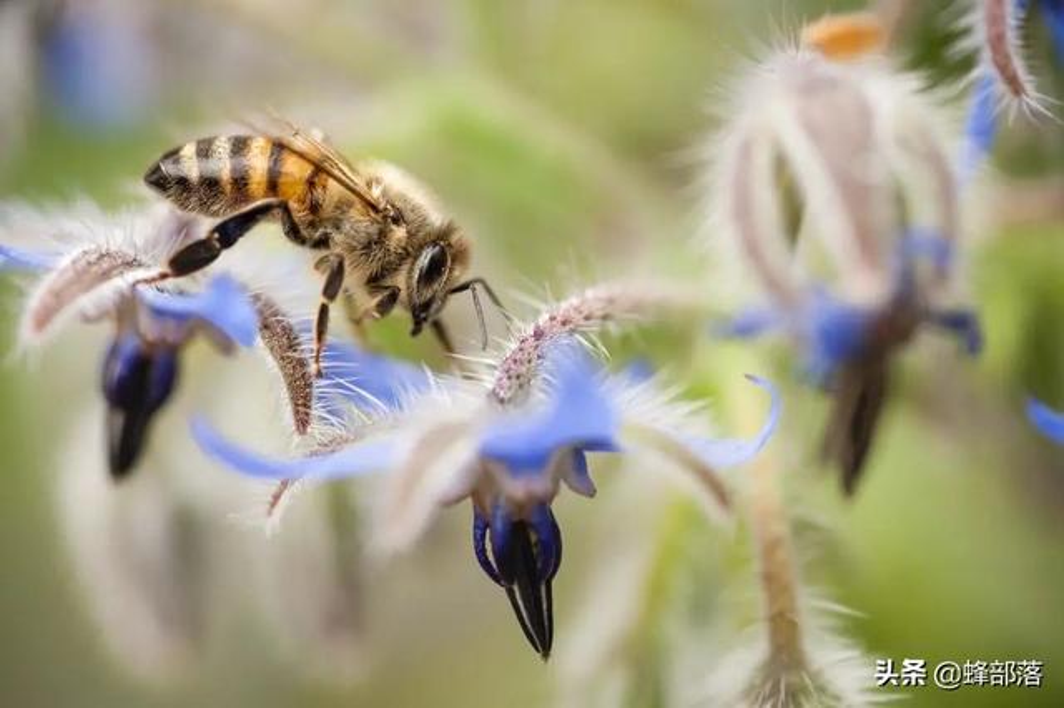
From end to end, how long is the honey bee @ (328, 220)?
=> About 0.016 meters.
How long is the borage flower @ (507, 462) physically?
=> About 0.021 meters.
